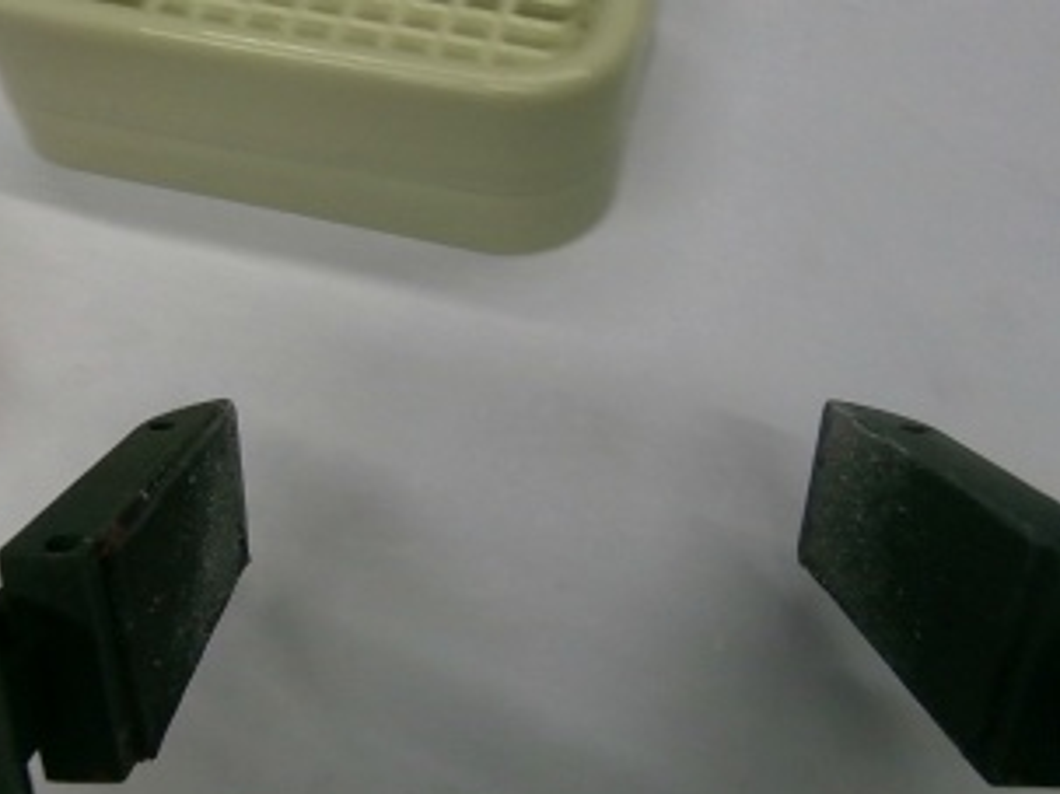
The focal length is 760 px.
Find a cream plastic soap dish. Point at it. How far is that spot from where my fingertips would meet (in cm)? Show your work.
Where the fingertips would meet: pixel (520, 463), depth ≈ 11.2 cm
Cream plastic soap dish: pixel (418, 117), depth ≈ 11.8 cm
Ahead = object depth - fingertip depth = 11.8 - 11.2 = 0.6 cm
Right of the fingertips ≈ -1.5 cm
Down from the fingertips ≈ -5.3 cm
Total distance = √(ahead² + right² + down²) = √(0.6² + (-1.5)² + (-5.3)²) = 5.5 cm
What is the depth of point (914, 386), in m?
0.123
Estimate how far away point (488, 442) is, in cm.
11.9
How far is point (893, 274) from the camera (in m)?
0.134
